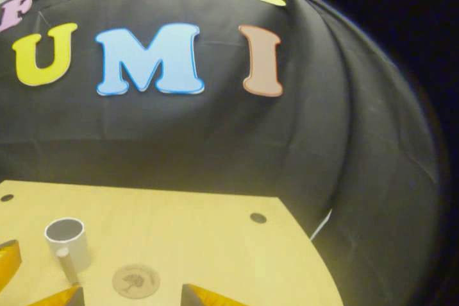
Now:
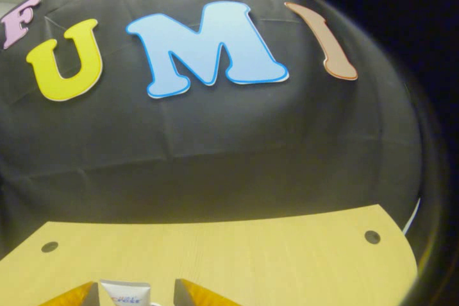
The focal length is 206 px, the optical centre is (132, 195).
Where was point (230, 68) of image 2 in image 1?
[160, 80]
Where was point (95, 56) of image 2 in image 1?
[66, 54]
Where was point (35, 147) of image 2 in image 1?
[3, 120]
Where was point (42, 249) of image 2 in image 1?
[1, 199]
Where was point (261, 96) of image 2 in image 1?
[178, 103]
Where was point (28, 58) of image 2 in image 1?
[14, 45]
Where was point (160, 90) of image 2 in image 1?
[106, 90]
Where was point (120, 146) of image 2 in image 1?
[68, 126]
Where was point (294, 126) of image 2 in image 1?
[199, 127]
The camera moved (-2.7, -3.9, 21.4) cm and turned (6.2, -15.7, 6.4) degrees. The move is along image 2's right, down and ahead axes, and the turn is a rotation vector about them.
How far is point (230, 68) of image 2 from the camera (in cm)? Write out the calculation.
Same point in image 1: (160, 80)
Lens distortion: too large to triangulate
Depth ≈ 35.3 cm
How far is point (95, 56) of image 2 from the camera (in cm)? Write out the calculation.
Same point in image 1: (66, 54)
Lens distortion: too large to triangulate
Depth ≈ 48.6 cm
